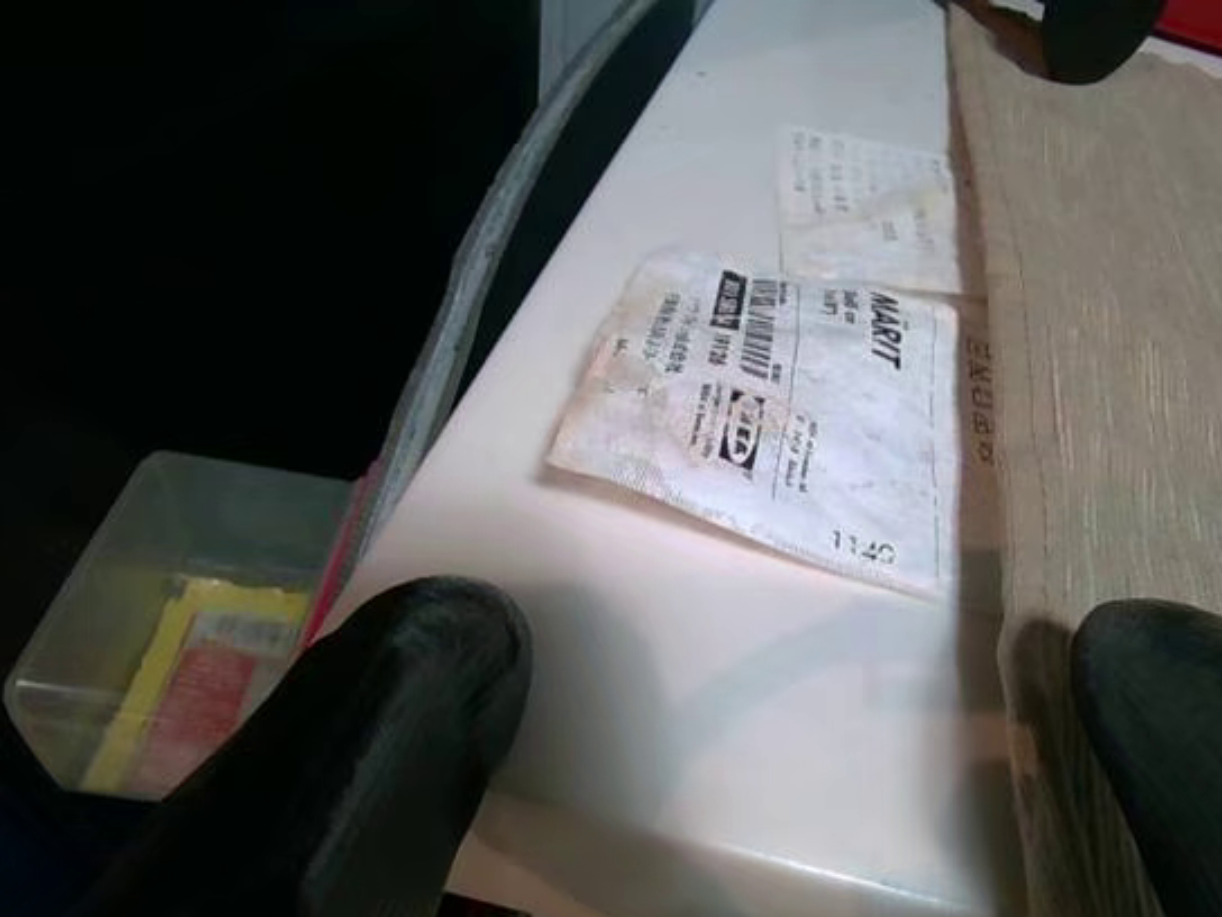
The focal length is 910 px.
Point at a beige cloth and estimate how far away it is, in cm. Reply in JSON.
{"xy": [1209, 252], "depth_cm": 20.7}
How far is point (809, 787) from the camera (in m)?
0.101
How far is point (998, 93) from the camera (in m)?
0.248
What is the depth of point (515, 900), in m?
0.110
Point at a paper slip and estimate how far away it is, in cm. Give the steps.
Location: (776, 405)
Edge pixels: (597, 339), (955, 459)
Span in pixels = √((955 − 597)² + (459 − 339)²) = 378 px
Actual span ≈ 5.7 cm
Depth = focal length × actual span ÷ span in pixels = 910 × 5.7 ÷ 378 = 13.7 cm
